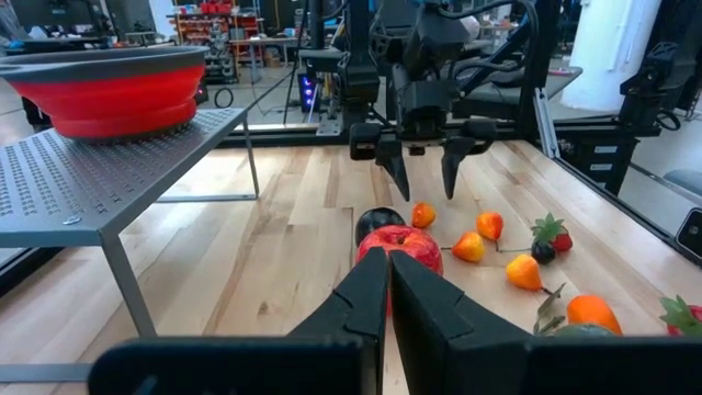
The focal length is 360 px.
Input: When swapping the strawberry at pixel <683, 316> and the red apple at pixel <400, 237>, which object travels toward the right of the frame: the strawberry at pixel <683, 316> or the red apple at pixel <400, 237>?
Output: the red apple
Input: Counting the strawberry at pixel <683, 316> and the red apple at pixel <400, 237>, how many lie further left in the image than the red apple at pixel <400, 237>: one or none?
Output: none
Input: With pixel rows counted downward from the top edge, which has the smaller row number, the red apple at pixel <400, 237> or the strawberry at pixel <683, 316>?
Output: the red apple
